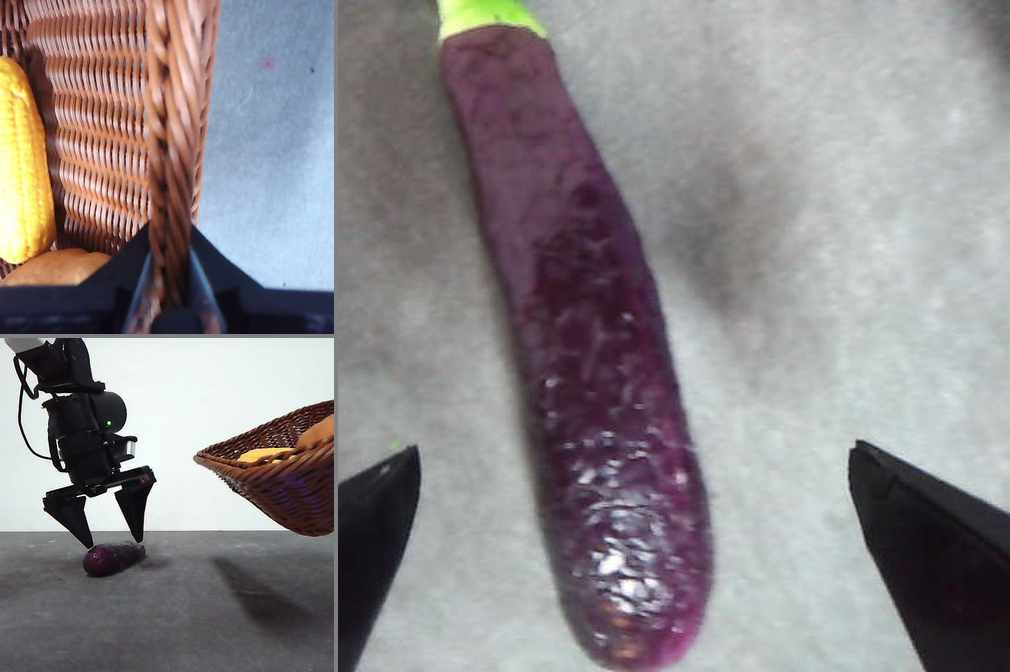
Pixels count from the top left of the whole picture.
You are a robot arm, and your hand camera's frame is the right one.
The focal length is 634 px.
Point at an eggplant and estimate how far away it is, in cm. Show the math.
Pixel: (599, 407)
Edges: (511, 343), (660, 309)
Span in the image = sqrt((660 - 511)^2 + (343 - 309)^2) = 153 px
True span ≈ 3.6 cm
Distance = focal length * true span / span in the image = 634 * 3.6 / 153 = 14.9 cm
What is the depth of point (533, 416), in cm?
14.7
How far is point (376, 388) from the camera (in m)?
0.164
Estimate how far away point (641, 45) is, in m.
0.167
